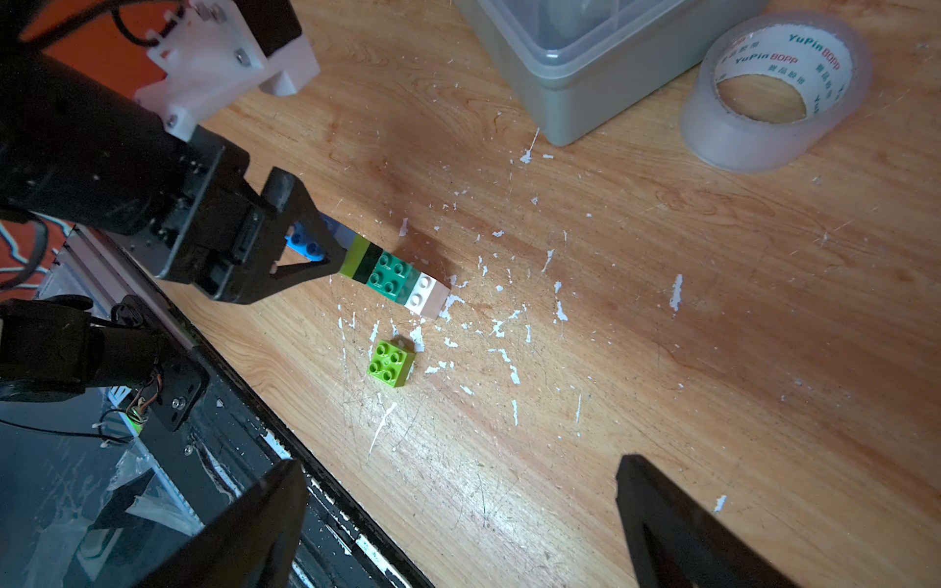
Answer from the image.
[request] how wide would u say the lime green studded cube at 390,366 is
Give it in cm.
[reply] Approximately 3.6 centimeters.
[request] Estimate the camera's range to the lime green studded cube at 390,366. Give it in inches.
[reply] Approximately 11.9 inches.
